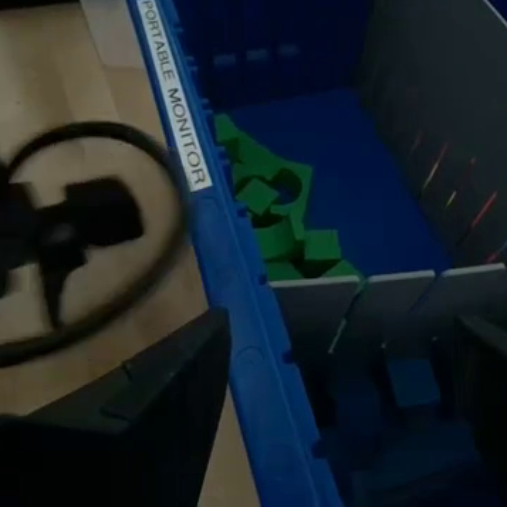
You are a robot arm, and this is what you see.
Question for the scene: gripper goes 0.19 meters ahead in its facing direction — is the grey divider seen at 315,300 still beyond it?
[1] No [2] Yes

[1]

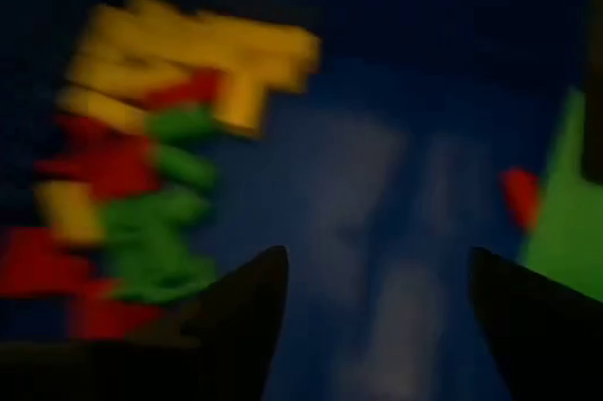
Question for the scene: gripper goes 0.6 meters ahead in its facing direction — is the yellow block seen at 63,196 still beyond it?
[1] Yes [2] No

[2]

